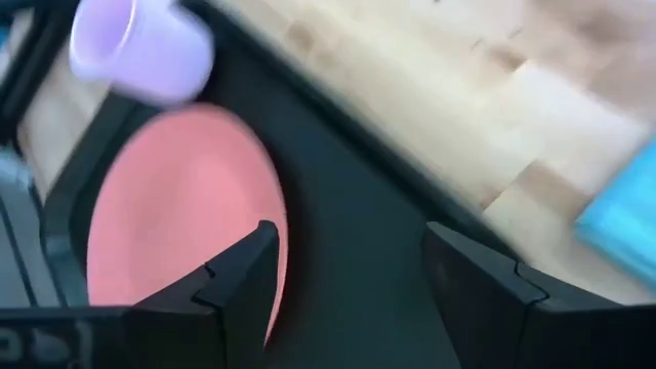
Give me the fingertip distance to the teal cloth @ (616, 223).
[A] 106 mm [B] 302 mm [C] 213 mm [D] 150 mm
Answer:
[D] 150 mm
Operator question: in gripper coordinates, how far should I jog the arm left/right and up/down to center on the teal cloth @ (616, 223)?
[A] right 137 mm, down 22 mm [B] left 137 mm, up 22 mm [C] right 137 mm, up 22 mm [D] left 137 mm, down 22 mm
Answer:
[A] right 137 mm, down 22 mm
